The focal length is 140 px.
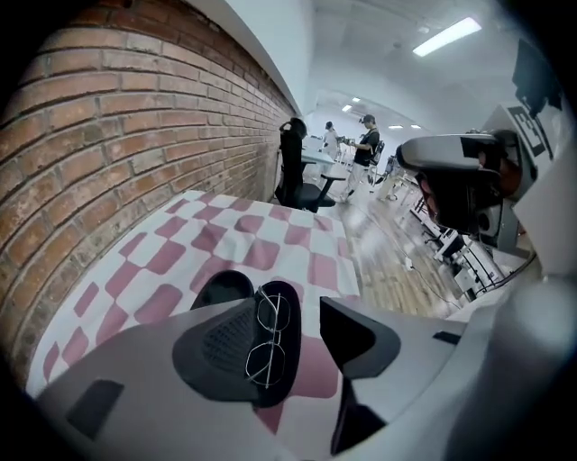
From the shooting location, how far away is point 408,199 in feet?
10.022

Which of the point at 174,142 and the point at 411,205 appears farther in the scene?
the point at 411,205

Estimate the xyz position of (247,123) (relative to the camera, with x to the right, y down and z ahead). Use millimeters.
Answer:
(-281, -725, 754)

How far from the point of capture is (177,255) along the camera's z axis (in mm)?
234

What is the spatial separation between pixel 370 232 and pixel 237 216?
6.482ft

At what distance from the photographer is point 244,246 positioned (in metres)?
0.290

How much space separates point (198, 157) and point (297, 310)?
2.101 ft

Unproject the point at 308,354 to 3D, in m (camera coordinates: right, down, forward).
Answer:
(0.028, 0.175, 0.153)

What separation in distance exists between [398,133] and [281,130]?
5692 mm

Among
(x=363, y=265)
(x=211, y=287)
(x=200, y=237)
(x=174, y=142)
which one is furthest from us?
(x=363, y=265)

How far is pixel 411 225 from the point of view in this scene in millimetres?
2290

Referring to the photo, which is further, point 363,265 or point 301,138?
point 363,265

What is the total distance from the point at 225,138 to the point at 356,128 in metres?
5.305

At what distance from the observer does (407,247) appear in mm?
1679

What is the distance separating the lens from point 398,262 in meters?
1.402

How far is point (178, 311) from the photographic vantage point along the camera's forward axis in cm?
16.0

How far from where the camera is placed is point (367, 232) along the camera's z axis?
181.7 cm
